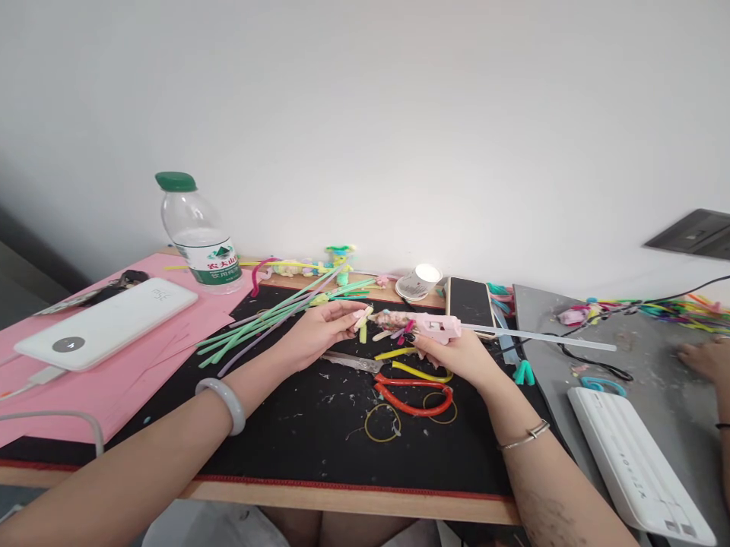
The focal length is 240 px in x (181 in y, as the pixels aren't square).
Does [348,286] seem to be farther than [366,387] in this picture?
Yes

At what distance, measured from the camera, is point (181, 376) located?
28.6 cm

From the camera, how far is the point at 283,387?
0.287 meters

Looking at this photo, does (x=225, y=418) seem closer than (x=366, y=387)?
Yes

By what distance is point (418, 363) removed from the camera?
0.334 meters

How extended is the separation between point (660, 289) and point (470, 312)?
0.436 m

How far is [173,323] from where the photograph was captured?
0.345m

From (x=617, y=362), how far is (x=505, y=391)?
28.1 centimetres

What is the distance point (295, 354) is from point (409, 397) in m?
0.160

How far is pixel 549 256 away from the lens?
62.0 cm

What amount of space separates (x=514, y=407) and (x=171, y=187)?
1.547 ft

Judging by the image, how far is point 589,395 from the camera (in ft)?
0.946

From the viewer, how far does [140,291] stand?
33.6cm

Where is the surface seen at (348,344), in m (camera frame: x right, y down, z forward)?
(-0.023, 0.137, 0.345)

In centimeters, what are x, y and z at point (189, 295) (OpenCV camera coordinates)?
(-24.8, 4.2, 35.8)

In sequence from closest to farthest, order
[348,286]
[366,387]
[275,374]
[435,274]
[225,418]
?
[225,418], [275,374], [366,387], [435,274], [348,286]

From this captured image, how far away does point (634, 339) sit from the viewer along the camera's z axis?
0.412 meters

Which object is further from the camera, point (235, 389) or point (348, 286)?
point (348, 286)

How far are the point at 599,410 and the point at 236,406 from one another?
1.341 feet

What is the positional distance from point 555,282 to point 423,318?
1.410 feet

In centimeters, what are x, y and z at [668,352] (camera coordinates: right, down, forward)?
(53.5, 18.5, 38.8)

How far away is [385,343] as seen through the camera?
354 millimetres

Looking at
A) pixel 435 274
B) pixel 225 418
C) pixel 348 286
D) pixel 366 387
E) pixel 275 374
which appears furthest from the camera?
pixel 348 286
